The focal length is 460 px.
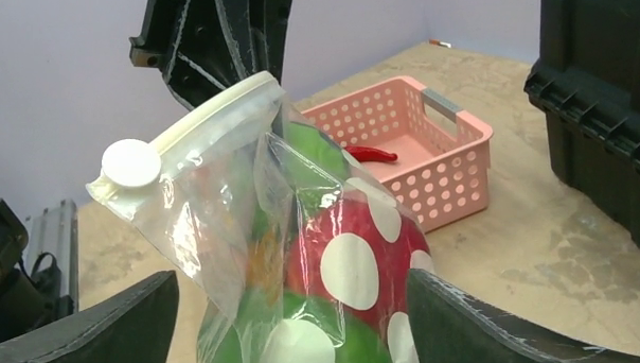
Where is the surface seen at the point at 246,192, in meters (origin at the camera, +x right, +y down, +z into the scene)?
(-0.025, 0.004, 0.154)

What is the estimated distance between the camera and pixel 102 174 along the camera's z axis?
0.409ft

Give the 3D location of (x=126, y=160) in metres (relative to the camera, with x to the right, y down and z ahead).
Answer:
(-0.055, -0.006, 0.127)

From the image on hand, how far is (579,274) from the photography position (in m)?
0.38

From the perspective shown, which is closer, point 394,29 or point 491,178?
point 491,178

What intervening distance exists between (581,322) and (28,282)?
0.53 metres

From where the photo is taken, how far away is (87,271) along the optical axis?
57.7cm

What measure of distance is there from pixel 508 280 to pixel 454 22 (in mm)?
596

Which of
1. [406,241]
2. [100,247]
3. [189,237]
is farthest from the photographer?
[100,247]

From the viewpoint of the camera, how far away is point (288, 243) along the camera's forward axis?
16.9cm

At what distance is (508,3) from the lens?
28.31 inches

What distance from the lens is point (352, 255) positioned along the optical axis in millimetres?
171

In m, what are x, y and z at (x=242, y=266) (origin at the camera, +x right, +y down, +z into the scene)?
(-0.025, 0.028, 0.149)

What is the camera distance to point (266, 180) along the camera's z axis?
0.549 feet

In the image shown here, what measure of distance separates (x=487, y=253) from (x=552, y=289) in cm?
6.2

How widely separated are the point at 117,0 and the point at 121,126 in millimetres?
199

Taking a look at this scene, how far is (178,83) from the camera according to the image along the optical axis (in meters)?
0.25

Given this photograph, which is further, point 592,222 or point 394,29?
point 394,29

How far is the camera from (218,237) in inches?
5.53

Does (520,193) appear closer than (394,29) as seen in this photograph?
Yes

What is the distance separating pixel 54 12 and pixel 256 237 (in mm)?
662

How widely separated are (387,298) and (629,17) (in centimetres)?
26.8

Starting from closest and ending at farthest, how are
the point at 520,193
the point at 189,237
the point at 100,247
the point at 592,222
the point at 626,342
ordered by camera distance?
the point at 189,237, the point at 626,342, the point at 592,222, the point at 520,193, the point at 100,247
